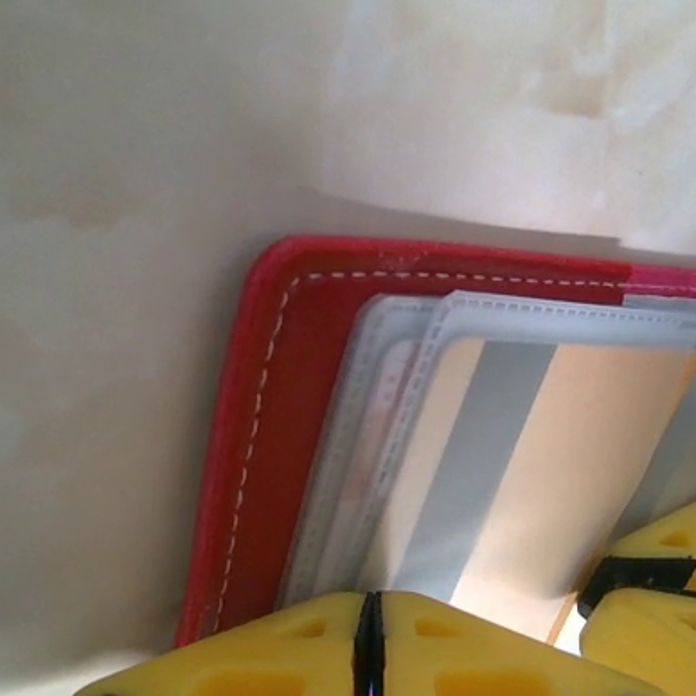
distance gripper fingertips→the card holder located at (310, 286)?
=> The gap from the gripper tips to the card holder located at (310, 286) is around 4.9cm.
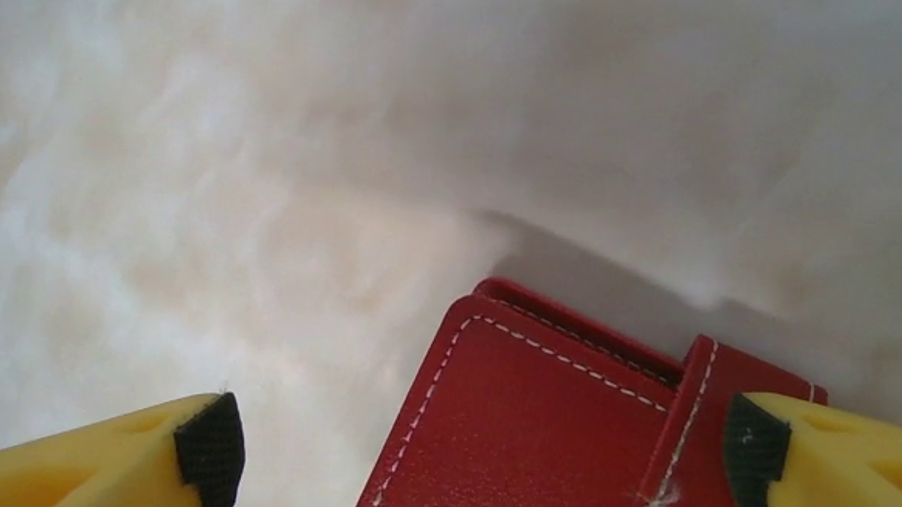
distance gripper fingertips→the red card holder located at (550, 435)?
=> The gap from the gripper tips to the red card holder located at (550, 435) is around 1.7cm.
